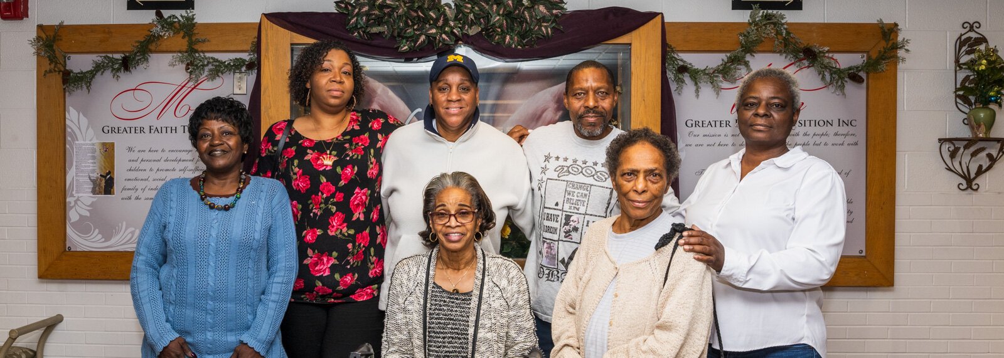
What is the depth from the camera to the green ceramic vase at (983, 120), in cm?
364.5
